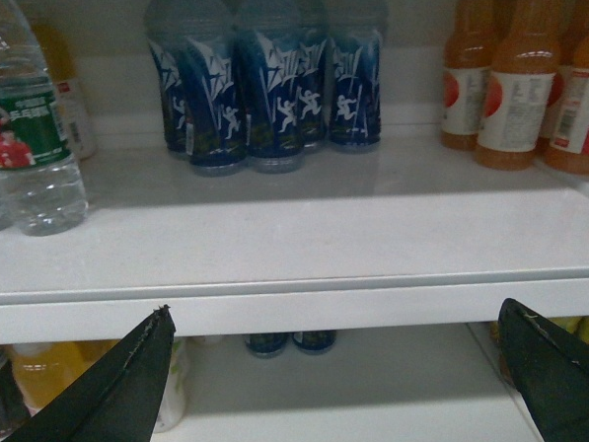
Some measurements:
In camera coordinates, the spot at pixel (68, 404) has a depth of 7cm.
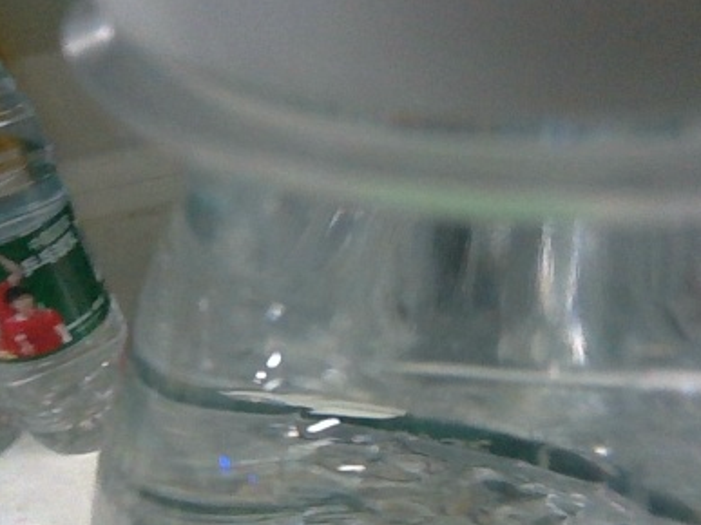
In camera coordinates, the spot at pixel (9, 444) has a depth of 35cm.
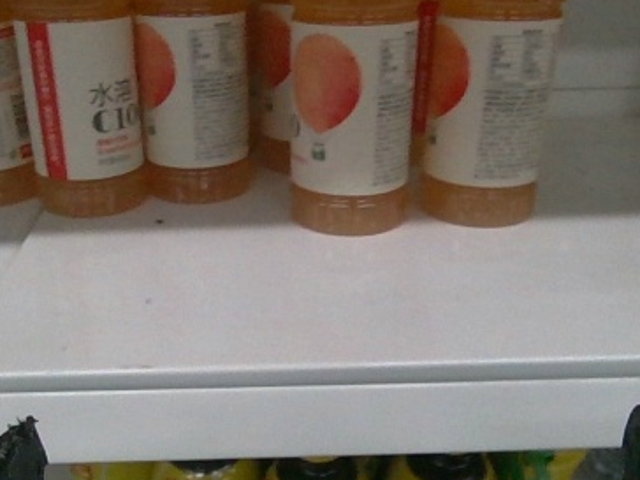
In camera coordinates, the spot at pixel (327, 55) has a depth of 34cm.
